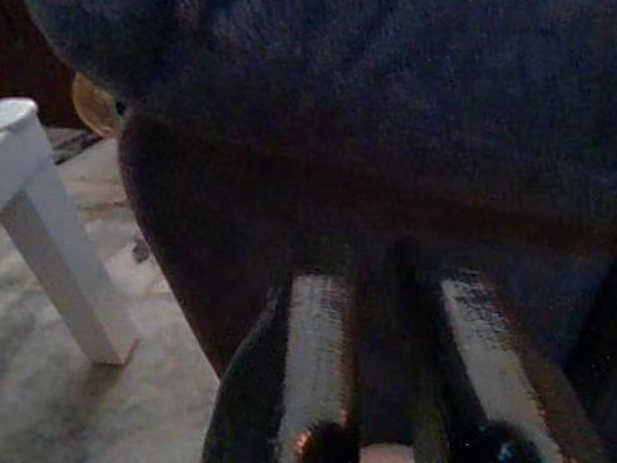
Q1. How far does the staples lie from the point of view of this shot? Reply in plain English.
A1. I don't see the staples anywhere in the frame.

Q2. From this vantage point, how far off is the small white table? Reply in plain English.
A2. In this image, the depth of the small white table is roughly 49 cm.

